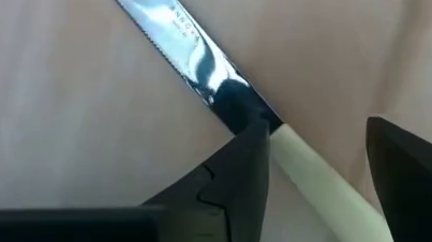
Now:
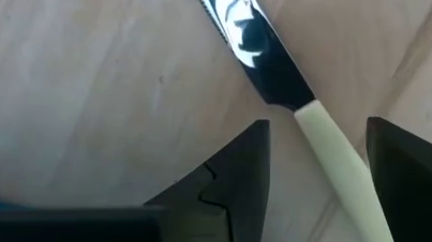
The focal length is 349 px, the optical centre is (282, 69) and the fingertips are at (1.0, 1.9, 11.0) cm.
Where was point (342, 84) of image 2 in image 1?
[323, 114]
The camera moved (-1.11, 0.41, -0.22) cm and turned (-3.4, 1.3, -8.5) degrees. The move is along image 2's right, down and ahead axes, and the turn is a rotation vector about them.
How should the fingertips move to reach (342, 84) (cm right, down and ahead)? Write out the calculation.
Match in image 1: (323, 114)
Lens distortion: small
Corrected for the turn = (323, 114) rotated by (3.4, -1.3, 8.5) degrees = (309, 98)
Disparity in x = 309 - 342 = -33 px
Pixels from centre = 309 - 282 = 27 px
Depth = (focal length * move right - pixels from centre * move ahead) / disparity = (349 * (-1.11) - 27 * (-0.22)) / (-33) = (-387.39 - (-5.94)) / (-33) = -381.45 / (-33) = 11.6 cm
Right of the camera = (x - centre x) * depth / focal length = (342 - 282) * 11.6 / 349 = 2.0 cm
Down from the camera = (y - centre y) * depth / focal length = (84 - 69) * 11.6 / 349 = 0.5 cm
Offset = (right, down, depth) - fingertips = (2.0, 0.5, 11.6) - (1.0, 1.9, 11.0) = (1.0, -1.4, 0.6) cm
Is that point where the fingertips would close? maybe
